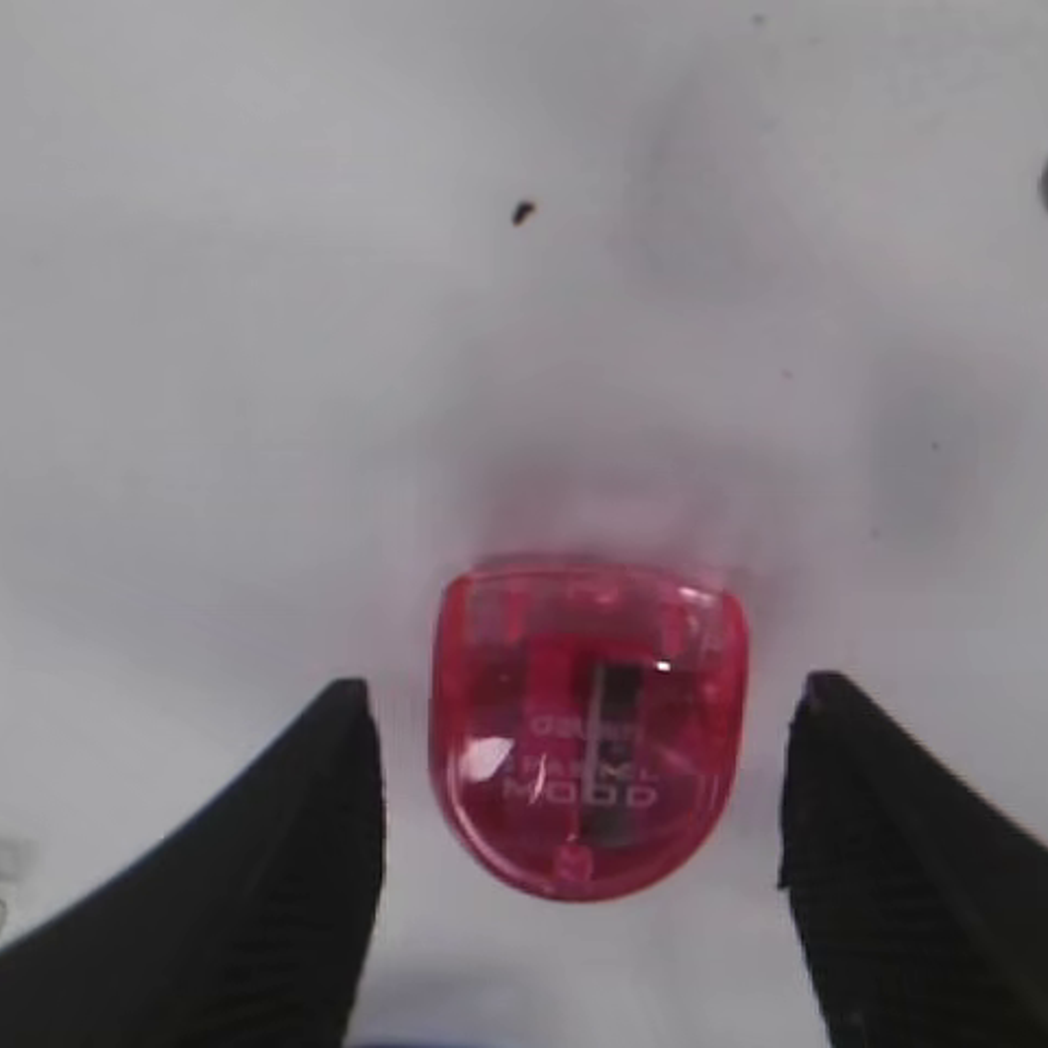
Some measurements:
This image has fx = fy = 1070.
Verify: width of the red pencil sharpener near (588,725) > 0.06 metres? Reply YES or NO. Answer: NO
